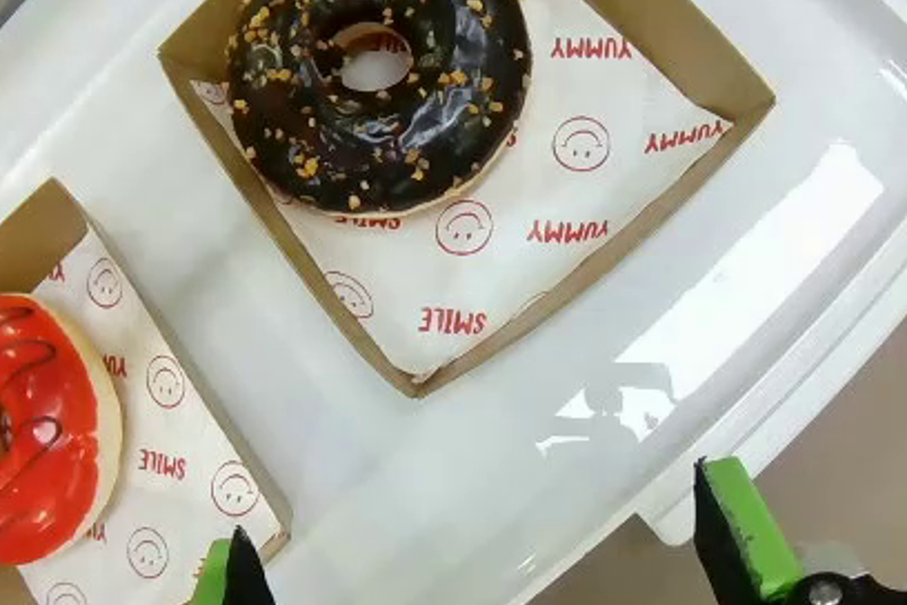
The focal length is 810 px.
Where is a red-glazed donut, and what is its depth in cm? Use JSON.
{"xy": [16, 506], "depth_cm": 24.0}
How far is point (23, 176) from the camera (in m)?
0.283
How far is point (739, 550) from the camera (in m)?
0.100
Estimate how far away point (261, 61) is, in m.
0.225
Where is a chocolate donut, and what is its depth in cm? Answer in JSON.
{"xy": [345, 150], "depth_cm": 22.4}
